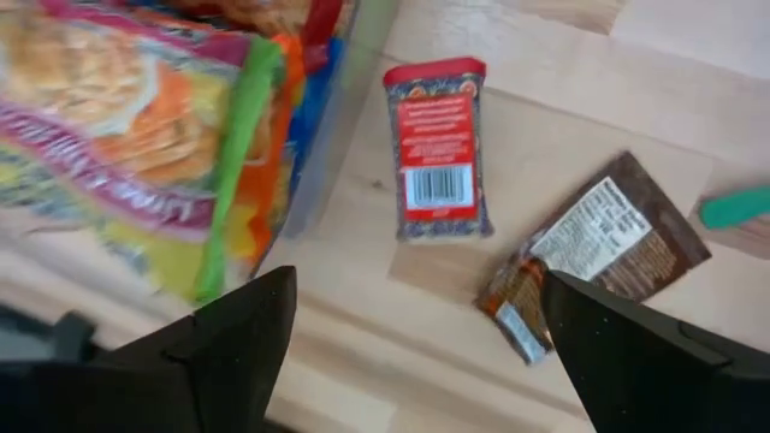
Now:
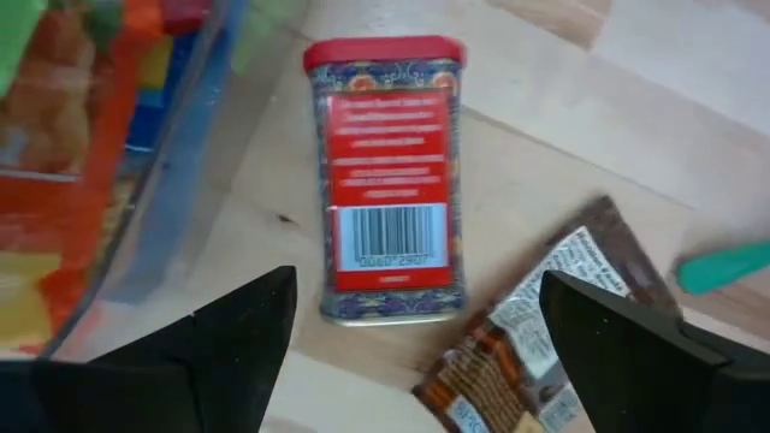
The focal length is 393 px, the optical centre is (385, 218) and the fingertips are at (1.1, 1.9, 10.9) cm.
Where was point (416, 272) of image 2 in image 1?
[453, 209]
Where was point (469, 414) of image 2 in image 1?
[512, 313]
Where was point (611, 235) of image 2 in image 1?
[634, 183]
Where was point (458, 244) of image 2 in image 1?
[481, 191]
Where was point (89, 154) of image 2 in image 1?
[269, 148]
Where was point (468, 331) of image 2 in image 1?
[513, 260]
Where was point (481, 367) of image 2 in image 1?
[522, 282]
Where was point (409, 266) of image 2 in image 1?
[448, 205]
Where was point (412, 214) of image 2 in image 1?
[449, 173]
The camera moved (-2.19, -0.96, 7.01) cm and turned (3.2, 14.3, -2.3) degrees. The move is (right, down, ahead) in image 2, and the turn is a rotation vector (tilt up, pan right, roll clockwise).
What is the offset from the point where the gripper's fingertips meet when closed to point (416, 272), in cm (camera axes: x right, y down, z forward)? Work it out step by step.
Same point in image 1: (453, 209)
Lens distortion: small
Corrected for the turn = (453, 209) rotated by (-3.2, -14.3, 2.3) degrees = (354, 232)
Parallax in x = 354 - 416 = -62 px
Pixels from centre = 354 - 385 = -31 px
Depth = (focal length × move right - pixels from centre × move ahead) / parallax = (393 × (-2.19) - (-31) × 7.01) / (-62) = (-860.67 - (-217.31)) / (-62) = -643.36 / (-62) = 10.4 cm
Right of the camera = (x - centre x) × depth / focal length = (416 - 385) × 10.4 / 393 = 0.8 cm
Down from the camera = (y - centre y) × depth / focal length = (272 - 218) × 10.4 / 393 = 1.4 cm
From the fingertips = (right, down, depth) - fingertips = (0.8, 1.4, 10.4) - (1.1, 1.9, 10.9) = (-0.3, -0.5, -0.5) cm
Between the fingers? yes
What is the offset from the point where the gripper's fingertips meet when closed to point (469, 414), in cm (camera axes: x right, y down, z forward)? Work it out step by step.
Same point in image 1: (512, 313)
Lens distortion: small
Corrected for the turn = (512, 313) rotated by (-3.2, -14.3, 2.3) degrees = (407, 335)
Parallax in y = 335 - 414 = -79 px
Pixels from centre = 335 - 218 = 117 px
Depth = (focal length × move down - pixels from centre × move ahead) / parallax = (393 × (-0.96) - 117 × 7.01) / (-79) = (-377.28 - 820.17) / (-79) = -1197.45 / (-79) = 15.2 cm
Right of the camera = (x - centre x) × depth / focal length = (469 - 385) × 15.2 / 393 = 3.2 cm
Down from the camera = (y - centre y) × depth / focal length = (414 - 218) × 15.2 / 393 = 7.6 cm
From the fingertips = (right, down, depth) - fingertips = (3.2, 7.6, 15.2) - (1.1, 1.9, 10.9) = (2.1, 5.7, 4.3) cm
Between the fingers? no
